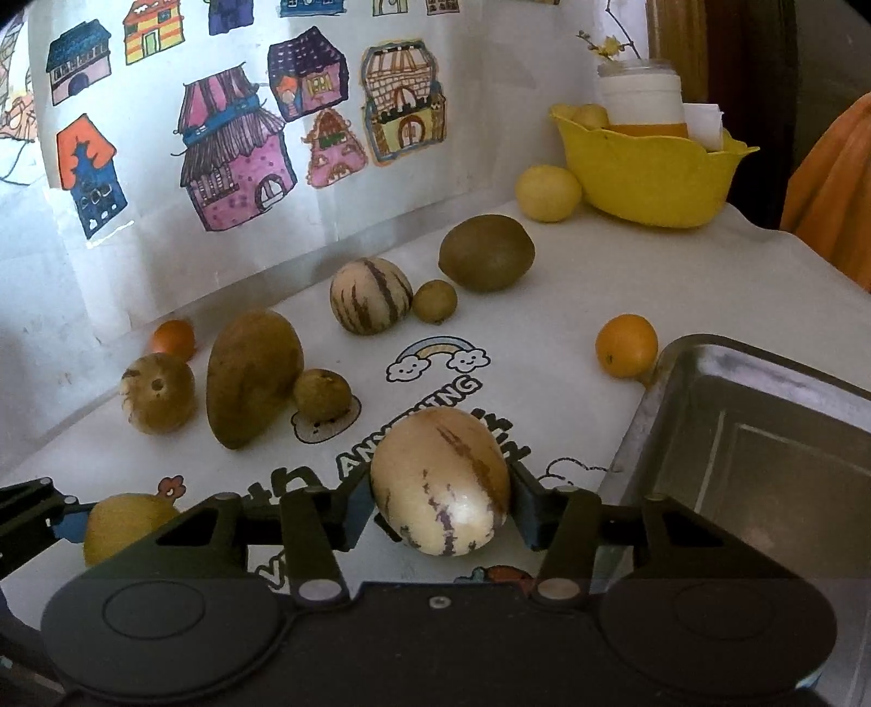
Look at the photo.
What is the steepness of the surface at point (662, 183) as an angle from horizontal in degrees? 74
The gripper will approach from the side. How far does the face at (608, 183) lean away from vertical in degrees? 15
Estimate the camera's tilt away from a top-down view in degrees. 50
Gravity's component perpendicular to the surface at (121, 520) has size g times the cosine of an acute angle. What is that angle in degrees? 13
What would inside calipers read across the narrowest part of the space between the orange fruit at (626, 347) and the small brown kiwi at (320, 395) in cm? 13.1
